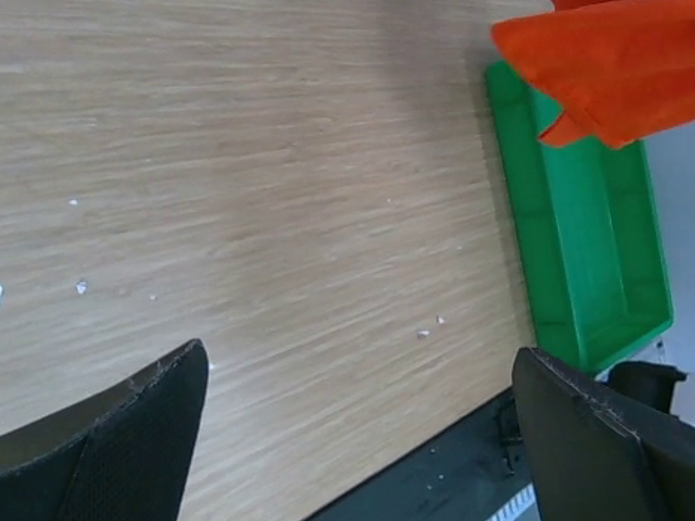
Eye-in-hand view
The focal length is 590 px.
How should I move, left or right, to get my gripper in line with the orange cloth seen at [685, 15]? right
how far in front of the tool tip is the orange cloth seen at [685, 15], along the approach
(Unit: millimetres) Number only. 258
